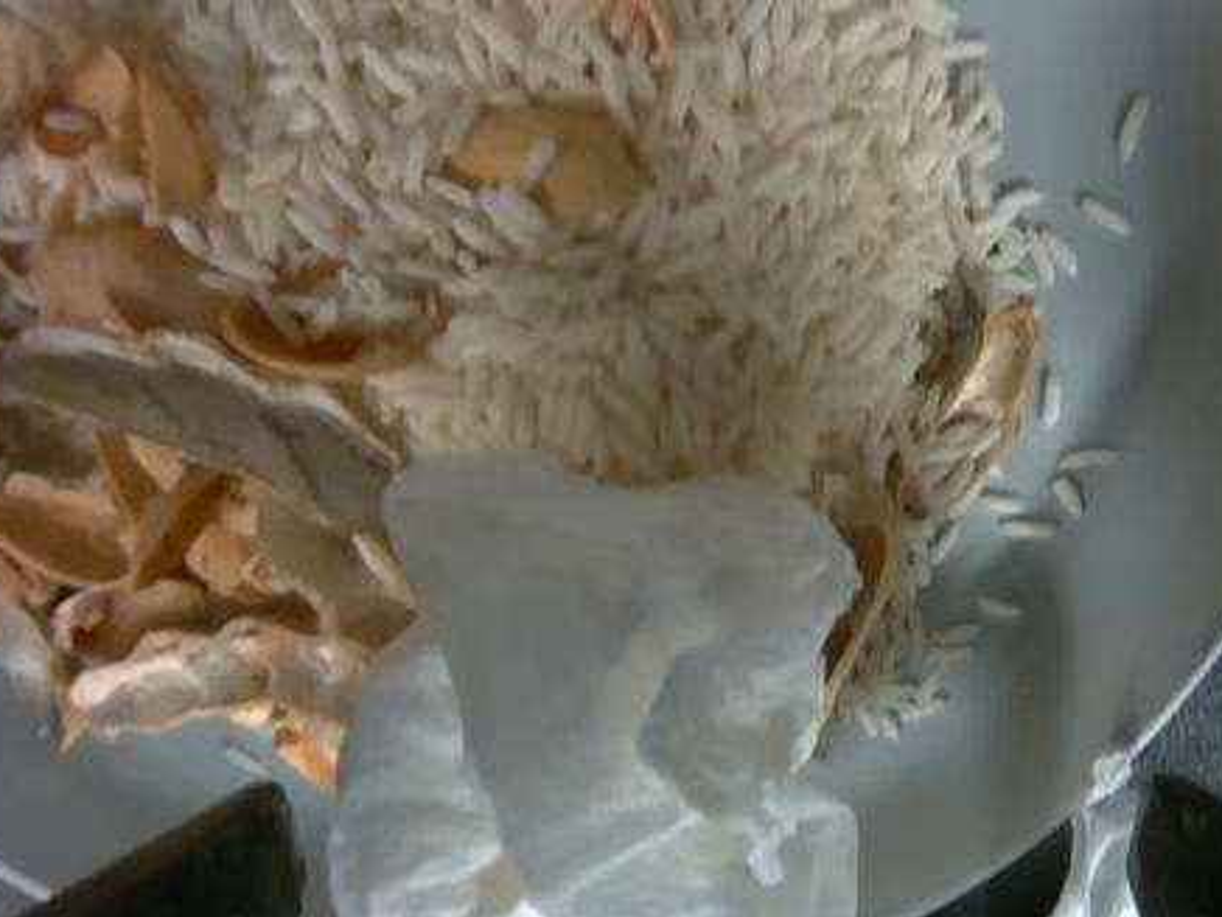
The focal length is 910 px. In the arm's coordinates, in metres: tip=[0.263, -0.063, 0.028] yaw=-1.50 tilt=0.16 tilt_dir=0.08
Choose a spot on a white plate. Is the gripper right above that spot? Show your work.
White plate: pixel (1209, 321)
Going straight down, the gripper lands at: (713, 829)
Error right in the picture ≈ 0.056 m
Error up in the picture ≈ 0.051 m
Picture right, in the arm's axes = (cos(yaw), sin(yaw)) = (cos(-1.50), sin(-1.50)) = (0.071, -0.997)
Picture up, in the arm's axes = (-sin(yaw), cos(yaw)) = (0.997, 0.071)
Move = error right × picture right + error up × picture up = 0.056 × (0.071, -0.997) + 0.051 × (0.997, 0.071) = (0.055, -0.052) m
Target = tip + move = (0.263, -0.063) + (0.055, -0.052) = (0.318, -0.115) m
Length of the move = √(0.055² + (-0.052)²) = 0.076 m
Lined up (within 0.02 m)? 0.076 ≥ 0.02, so no
